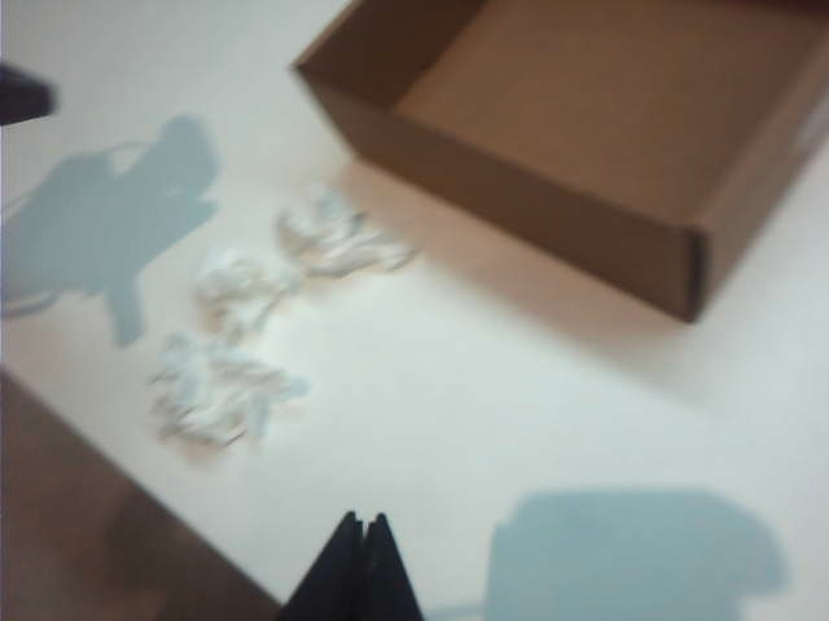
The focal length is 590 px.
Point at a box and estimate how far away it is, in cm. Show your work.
Location: (628, 135)
Endpoints: (371, 160), (803, 160)
Span in pixels = 803 - 371 = 432 px
Actual span ≈ 19.2 cm
Distance = focal length × actual span / span in pixels = 590 × 19.2 / 432 = 26.2 cm
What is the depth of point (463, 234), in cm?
27.9
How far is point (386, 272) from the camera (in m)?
0.285
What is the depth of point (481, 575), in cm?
20.8
